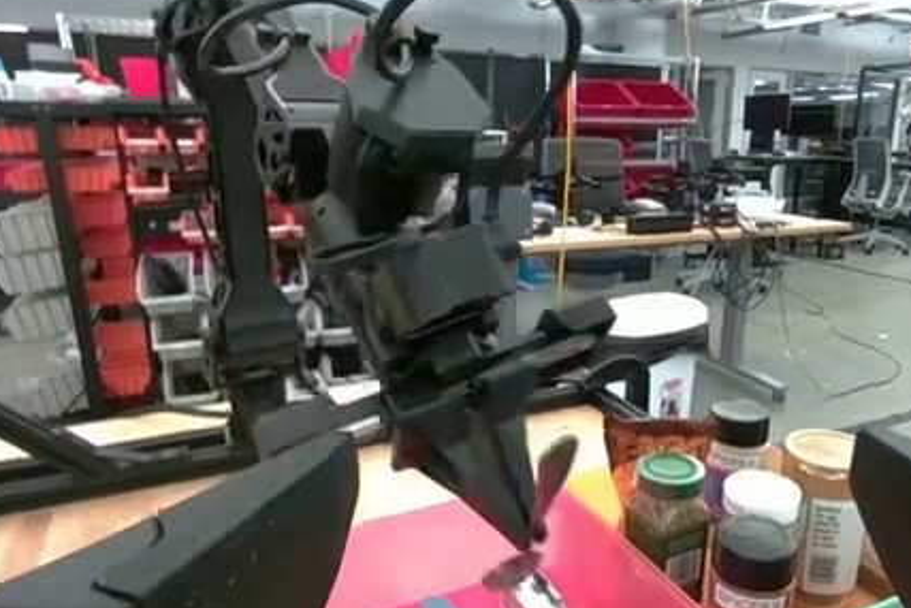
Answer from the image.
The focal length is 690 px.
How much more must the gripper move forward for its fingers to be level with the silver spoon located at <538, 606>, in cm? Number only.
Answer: 26.8
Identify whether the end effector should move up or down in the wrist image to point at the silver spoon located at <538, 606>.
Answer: down
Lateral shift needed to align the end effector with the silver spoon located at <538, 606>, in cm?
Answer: 1.0 to the left
